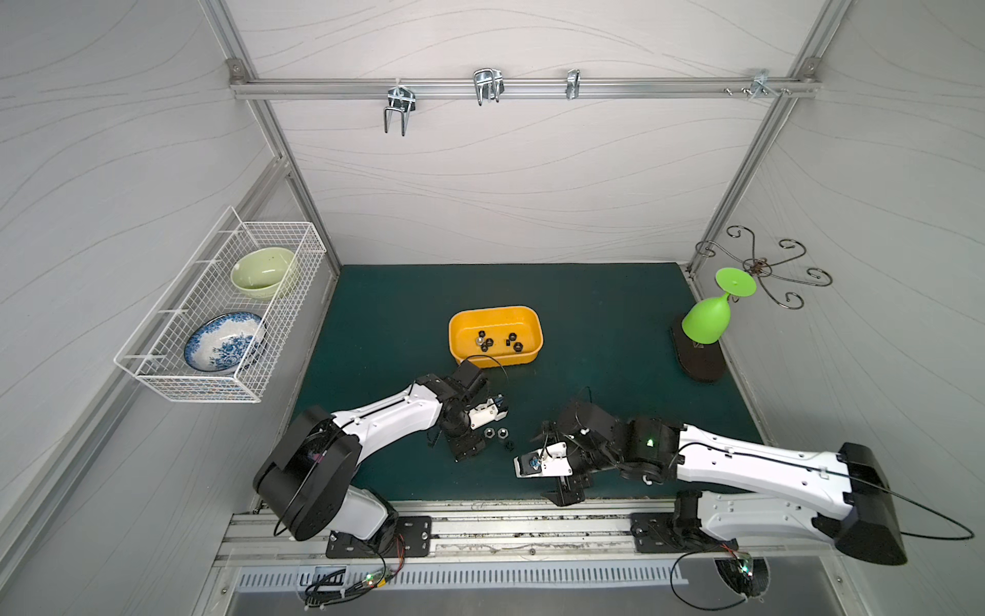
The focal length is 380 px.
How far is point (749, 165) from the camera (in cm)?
96.4
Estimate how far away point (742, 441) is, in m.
0.502
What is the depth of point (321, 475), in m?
0.434
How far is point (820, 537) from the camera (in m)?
0.485
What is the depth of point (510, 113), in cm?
87.3
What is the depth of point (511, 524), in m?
0.771
